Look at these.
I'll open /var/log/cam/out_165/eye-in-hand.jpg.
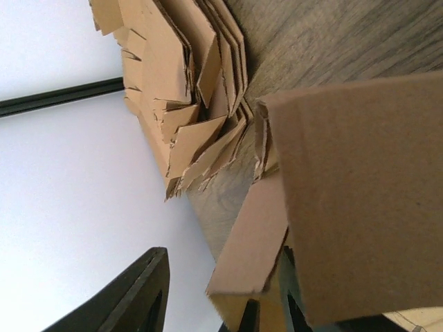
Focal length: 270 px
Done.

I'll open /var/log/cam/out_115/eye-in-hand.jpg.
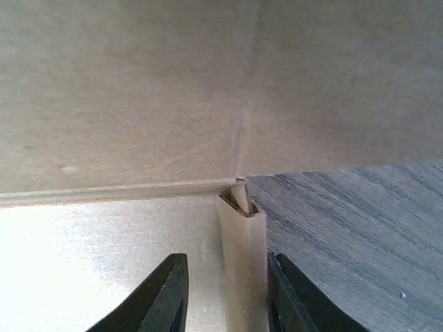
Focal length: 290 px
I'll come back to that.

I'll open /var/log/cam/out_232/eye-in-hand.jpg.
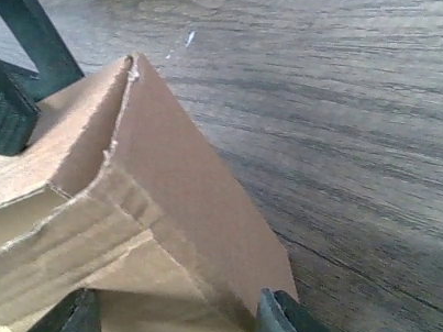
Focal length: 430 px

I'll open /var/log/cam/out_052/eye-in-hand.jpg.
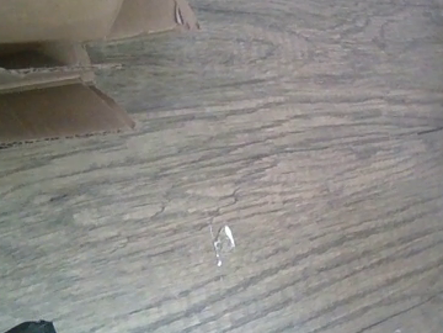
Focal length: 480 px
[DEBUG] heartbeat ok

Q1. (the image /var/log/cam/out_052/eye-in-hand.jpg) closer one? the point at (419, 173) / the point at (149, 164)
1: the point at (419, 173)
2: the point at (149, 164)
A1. 2: the point at (149, 164)

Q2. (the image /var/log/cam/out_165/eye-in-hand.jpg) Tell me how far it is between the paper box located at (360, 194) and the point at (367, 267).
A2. 0.015 m

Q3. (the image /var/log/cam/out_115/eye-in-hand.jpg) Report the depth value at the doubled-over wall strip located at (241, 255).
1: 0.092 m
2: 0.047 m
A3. 1: 0.092 m

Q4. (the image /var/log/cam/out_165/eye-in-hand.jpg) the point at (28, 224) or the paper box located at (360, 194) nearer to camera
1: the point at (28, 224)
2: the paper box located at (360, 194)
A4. 2: the paper box located at (360, 194)

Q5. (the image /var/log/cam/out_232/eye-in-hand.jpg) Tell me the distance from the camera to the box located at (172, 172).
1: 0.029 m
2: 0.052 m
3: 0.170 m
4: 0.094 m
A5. 4: 0.094 m

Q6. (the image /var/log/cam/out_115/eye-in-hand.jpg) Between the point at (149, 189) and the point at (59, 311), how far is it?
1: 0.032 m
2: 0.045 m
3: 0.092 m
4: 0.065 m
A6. 4: 0.065 m

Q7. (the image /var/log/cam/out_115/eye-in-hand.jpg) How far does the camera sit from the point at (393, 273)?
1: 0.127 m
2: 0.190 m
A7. 1: 0.127 m

